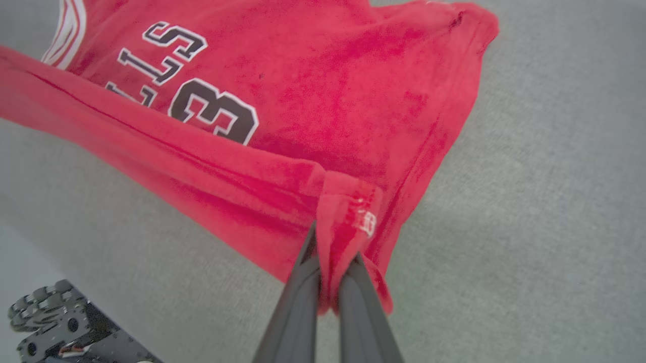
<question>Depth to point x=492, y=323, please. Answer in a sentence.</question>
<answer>The depth is 0.162 m.</answer>
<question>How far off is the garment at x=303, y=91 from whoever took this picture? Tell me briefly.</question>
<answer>Roughly 0.191 m from the viewpoint.</answer>
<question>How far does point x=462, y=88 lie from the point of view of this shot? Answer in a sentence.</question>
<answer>Point x=462, y=88 sits about 0.171 m away.</answer>
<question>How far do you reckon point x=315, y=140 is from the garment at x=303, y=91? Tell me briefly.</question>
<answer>Roughly 0.041 m.</answer>
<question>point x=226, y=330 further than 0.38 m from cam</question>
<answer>No.</answer>
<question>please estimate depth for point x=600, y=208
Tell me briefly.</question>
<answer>Approximately 0.169 m.</answer>
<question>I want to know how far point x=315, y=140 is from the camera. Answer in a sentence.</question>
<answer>The depth is 0.183 m.</answer>
